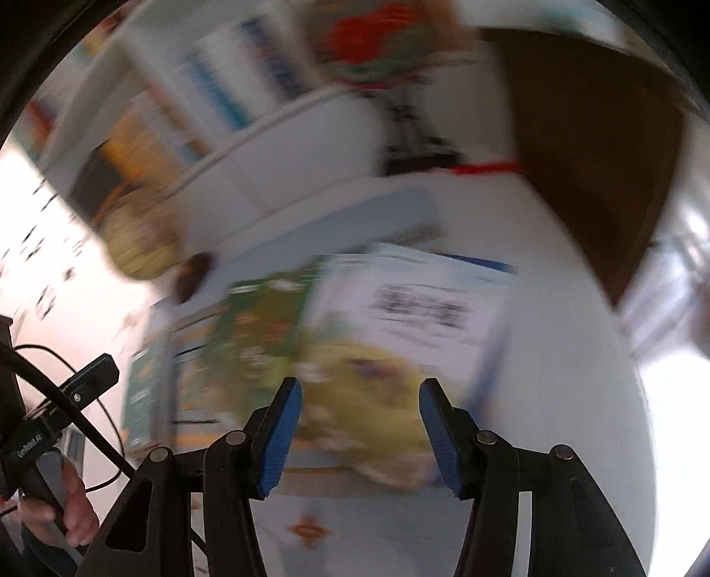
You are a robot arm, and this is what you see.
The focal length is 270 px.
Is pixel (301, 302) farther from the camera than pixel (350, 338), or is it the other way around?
pixel (301, 302)
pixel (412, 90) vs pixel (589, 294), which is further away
pixel (412, 90)
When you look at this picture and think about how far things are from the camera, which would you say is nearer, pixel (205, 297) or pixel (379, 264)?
pixel (379, 264)
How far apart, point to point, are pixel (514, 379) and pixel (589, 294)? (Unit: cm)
13.0
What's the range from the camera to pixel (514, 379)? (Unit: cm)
20.7
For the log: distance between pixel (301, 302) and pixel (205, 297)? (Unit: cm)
26.1
